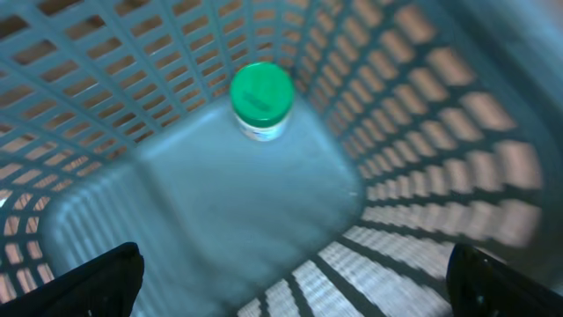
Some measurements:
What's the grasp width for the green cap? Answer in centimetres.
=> Somewhere near 6.5 cm.
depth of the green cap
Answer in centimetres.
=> The green cap sits about 30.0 cm away.
